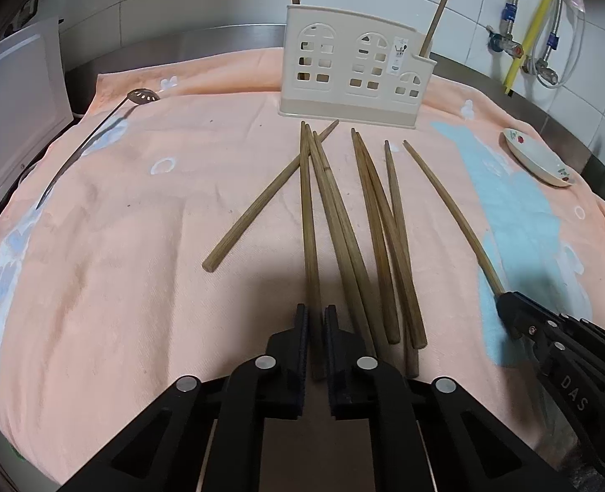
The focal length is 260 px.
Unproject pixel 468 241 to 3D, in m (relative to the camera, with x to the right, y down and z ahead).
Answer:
(0.133, -0.004, 0.175)

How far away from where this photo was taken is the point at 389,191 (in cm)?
20.4

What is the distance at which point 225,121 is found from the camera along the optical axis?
26.2cm

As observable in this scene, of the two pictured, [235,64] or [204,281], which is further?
[235,64]

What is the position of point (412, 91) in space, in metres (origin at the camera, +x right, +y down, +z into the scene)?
(0.140, -0.202, 0.265)

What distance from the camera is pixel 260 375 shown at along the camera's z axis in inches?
2.77

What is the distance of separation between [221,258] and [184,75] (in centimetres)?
37.5

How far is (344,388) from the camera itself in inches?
2.69

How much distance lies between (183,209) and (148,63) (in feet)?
1.217

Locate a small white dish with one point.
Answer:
(537, 159)

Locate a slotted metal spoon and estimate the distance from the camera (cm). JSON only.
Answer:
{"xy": [142, 96], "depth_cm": 28.1}

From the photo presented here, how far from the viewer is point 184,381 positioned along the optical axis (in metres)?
0.066

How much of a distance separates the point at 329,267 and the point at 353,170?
4.28 inches

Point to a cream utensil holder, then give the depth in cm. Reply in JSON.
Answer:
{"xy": [354, 84], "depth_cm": 25.7}

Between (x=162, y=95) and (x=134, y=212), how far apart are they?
0.926 feet

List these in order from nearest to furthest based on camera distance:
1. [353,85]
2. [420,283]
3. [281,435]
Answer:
[281,435], [420,283], [353,85]

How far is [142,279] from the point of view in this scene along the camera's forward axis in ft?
0.424

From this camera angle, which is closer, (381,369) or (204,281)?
(381,369)

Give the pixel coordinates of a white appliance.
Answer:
(15, 117)

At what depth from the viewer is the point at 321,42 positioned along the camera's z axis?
0.703 ft

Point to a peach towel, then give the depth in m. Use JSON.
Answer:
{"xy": [106, 229], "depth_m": 0.148}

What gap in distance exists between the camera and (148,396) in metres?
0.090
